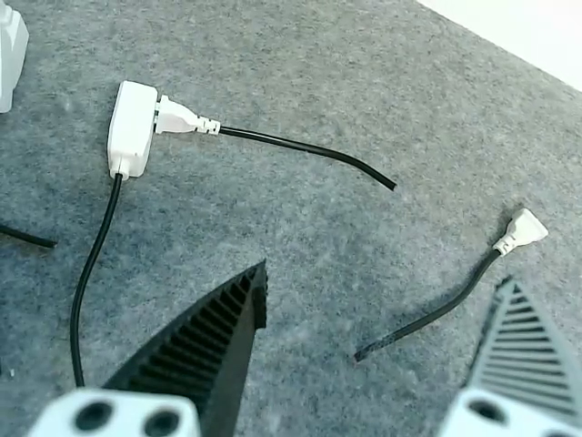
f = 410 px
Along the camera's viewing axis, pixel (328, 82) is 36 centimeters out.
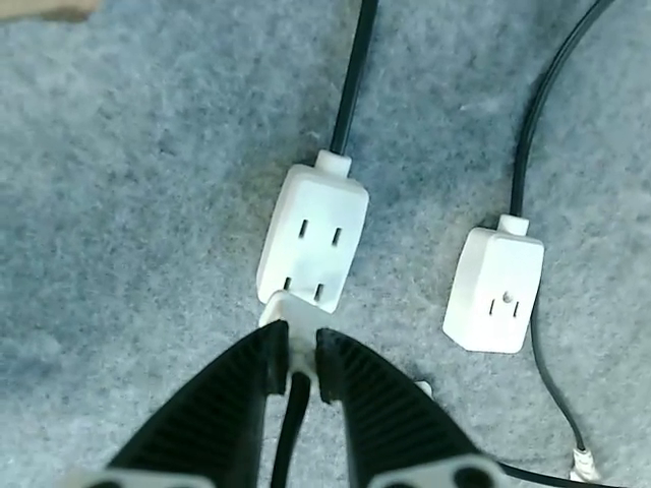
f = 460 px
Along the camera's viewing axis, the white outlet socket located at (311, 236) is 15 centimeters out.
